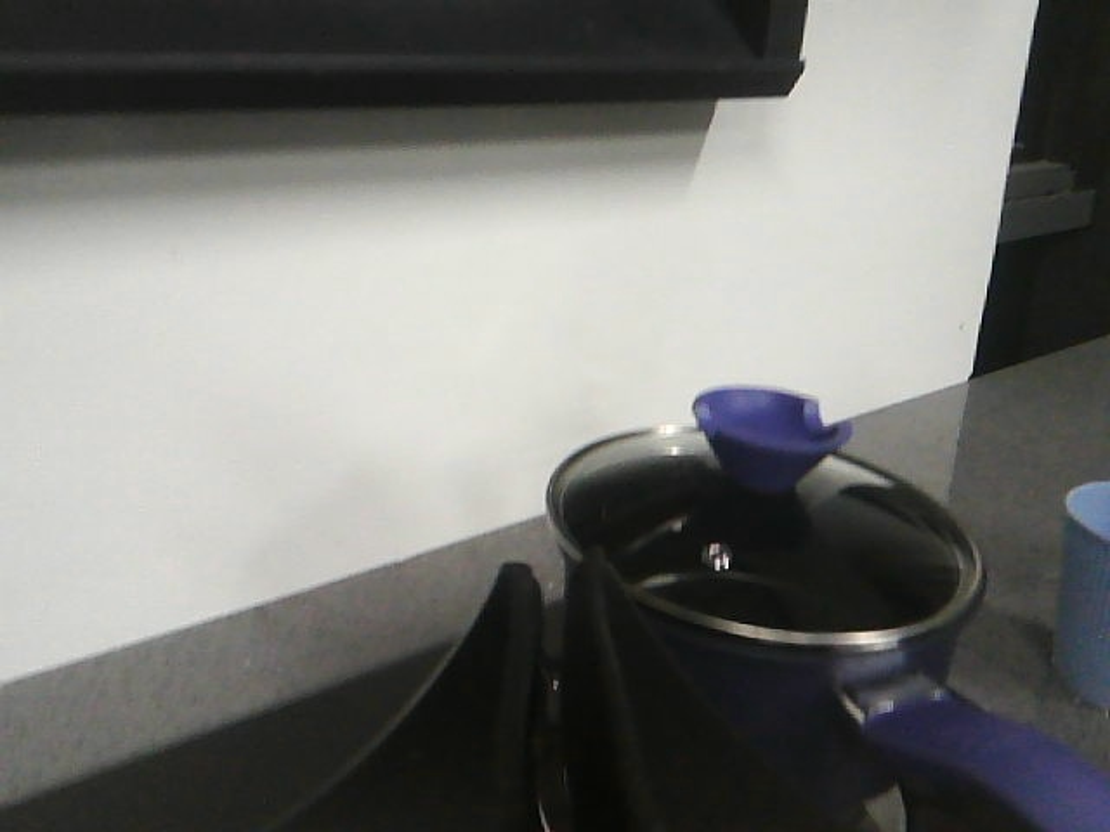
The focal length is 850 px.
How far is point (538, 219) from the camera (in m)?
0.54
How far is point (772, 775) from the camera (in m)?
0.07
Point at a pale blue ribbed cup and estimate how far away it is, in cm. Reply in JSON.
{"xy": [1081, 654], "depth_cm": 46.9}
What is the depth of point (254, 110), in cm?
38.1
